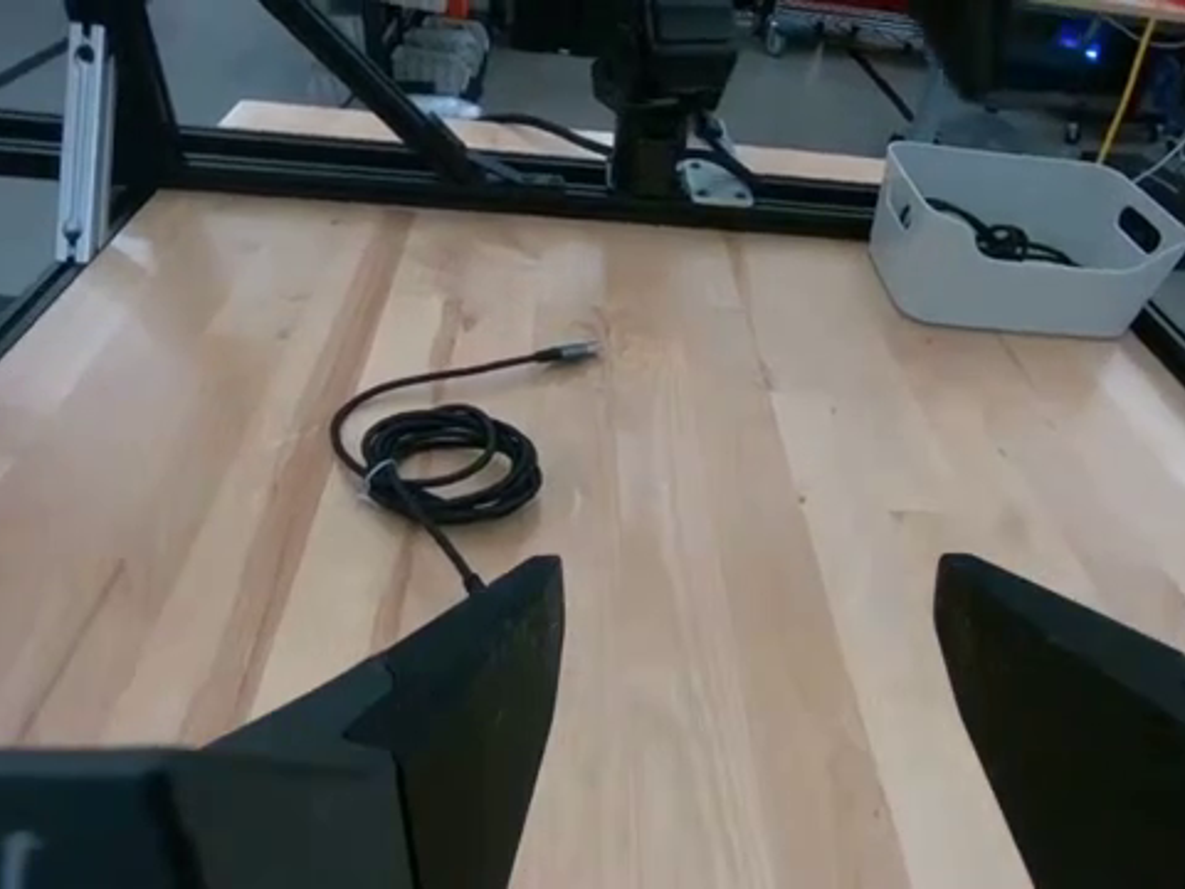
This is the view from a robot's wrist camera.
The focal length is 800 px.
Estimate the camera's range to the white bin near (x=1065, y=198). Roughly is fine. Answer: It's roughly 62cm from the lens.
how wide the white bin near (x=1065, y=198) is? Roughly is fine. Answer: It measures about 20cm.
